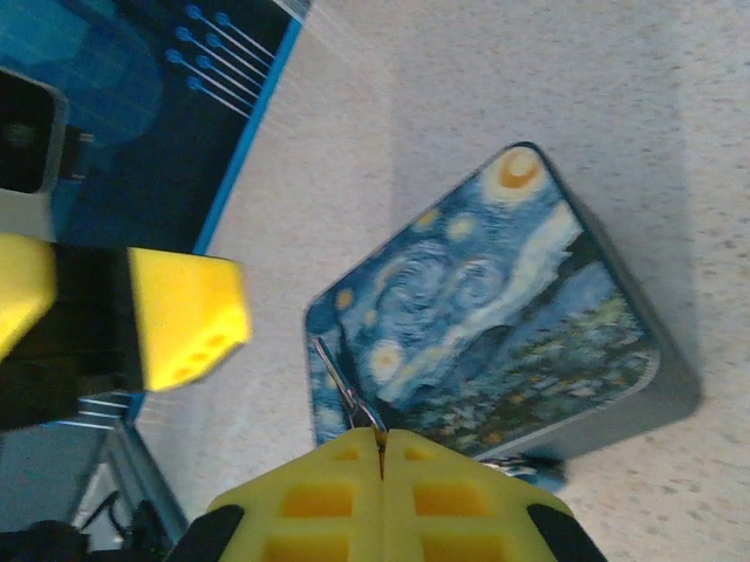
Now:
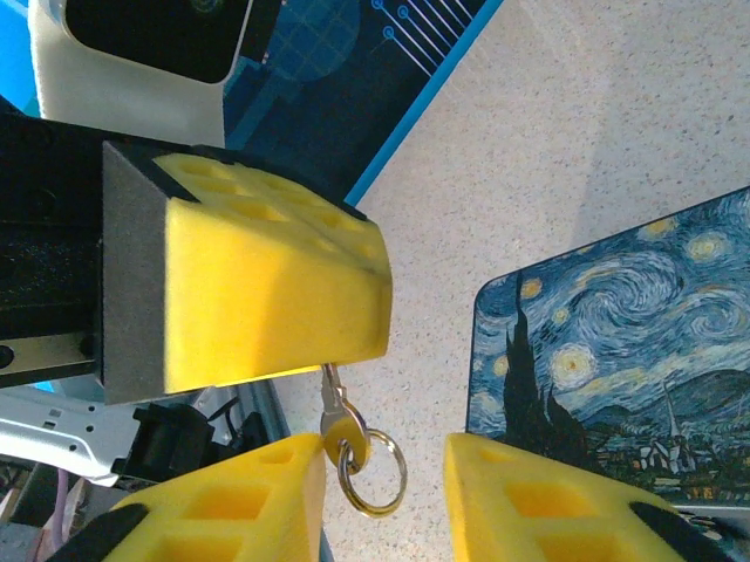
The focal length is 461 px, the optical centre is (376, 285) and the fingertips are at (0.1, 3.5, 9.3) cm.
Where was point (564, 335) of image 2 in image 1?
[376, 334]
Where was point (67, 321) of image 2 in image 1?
out of view
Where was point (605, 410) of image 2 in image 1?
[416, 392]
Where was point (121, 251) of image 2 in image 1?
out of view
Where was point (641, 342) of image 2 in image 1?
[431, 323]
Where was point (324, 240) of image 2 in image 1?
out of view
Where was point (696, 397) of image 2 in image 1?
[475, 358]
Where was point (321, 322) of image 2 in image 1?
out of view
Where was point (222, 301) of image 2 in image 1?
out of view
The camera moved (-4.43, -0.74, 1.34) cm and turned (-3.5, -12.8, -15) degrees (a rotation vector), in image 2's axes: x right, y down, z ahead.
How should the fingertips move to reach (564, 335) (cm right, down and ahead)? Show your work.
Match in image 1: (376, 334)
Lens distortion: small
Without the rotation = (376, 334) rotated by (3.5, 12.8, 15) degrees = (470, 319)
Parallax in x = 470 - 564 = -94 px
Pixels from centre = 470 - 376 = 94 px
Depth = (focal length * move right - pixels from centre * move ahead) / parallax = (461 * (-4.43) - 94 * 1.34) / (-94) = (-2042.23 - 125.96) / (-94) = -2168.19 / (-94) = 23.1 cm
Right of the camera = (x - centre x) * depth / focal length = (564 - 376) * 23.1 / 461 = 9.4 cm
Down from the camera = (y - centre y) * depth / focal length = (335 - 285) * 23.1 / 461 = 2.5 cm
Offset = (right, down, depth) - fingertips = (9.4, 2.5, 23.1) - (0.1, 3.5, 9.3) = (9.3, -1.0, 13.8) cm
If I closed now, would that point be between the fingertips? no
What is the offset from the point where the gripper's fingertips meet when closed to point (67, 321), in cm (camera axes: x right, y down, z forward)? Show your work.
Match in image 1: out of view, so can't triangulate
Estimated depth ≈ 11.9 cm
Right of the camera = (x - centre x) * depth / focal length = (67 - 376) * 11.9 / 461 = -8.0 cm
Down from the camera = (y - centre y) * depth / focal length = (321 - 285) * 11.9 / 461 = 0.9 cm
Offset = (right, down, depth) - fingertips = (-8.0, 0.9, 11.9) - (0.1, 3.5, 9.3) = (-8.1, -2.6, 2.6) cm
If I closed now, would that point be between the fingertips? no
